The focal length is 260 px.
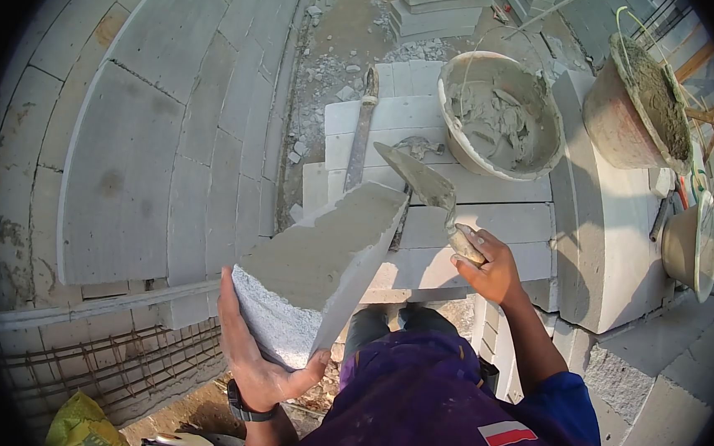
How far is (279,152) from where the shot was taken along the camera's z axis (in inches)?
57.52

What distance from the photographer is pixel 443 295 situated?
756 mm

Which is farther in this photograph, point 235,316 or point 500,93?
point 500,93

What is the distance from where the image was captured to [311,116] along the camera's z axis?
1527 mm

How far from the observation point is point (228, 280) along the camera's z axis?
0.724 feet

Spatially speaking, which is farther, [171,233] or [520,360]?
[171,233]

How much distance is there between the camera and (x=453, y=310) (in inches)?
50.56

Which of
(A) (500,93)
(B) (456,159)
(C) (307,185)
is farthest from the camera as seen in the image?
(C) (307,185)

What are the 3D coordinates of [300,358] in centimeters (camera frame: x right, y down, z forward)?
(-5.7, 13.4, 22.3)

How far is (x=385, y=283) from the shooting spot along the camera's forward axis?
0.601m

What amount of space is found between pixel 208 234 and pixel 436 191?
855 millimetres

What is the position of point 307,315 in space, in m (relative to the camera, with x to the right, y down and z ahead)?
(-0.043, 0.079, 0.205)

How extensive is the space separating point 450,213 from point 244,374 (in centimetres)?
37.2

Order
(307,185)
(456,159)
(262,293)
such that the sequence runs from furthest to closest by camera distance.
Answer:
(307,185) > (456,159) > (262,293)

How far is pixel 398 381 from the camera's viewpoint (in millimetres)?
350

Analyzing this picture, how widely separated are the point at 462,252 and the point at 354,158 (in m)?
0.367

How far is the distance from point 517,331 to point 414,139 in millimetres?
476

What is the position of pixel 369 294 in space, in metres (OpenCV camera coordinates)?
(0.041, 0.230, 0.801)

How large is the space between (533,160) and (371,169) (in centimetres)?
38.8

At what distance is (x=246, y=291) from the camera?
220mm

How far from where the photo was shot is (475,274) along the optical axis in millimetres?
354

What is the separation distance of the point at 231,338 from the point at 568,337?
696 mm

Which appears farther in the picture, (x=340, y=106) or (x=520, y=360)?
(x=340, y=106)
